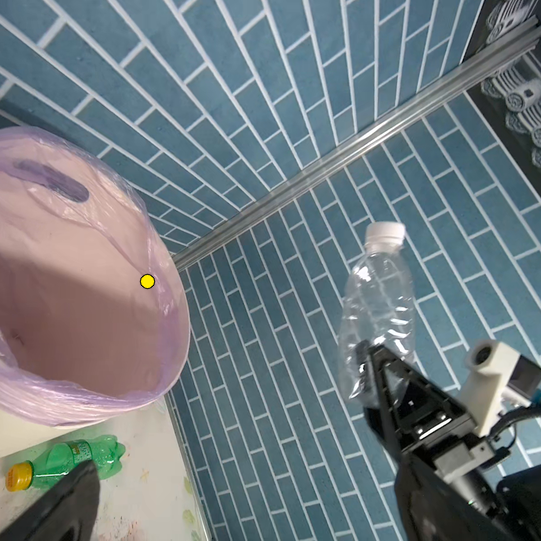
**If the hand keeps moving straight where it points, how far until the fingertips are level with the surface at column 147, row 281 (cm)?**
Looks like 29.9 centimeters.

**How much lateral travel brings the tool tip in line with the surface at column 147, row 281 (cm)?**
Just about 12.3 centimeters to the left.

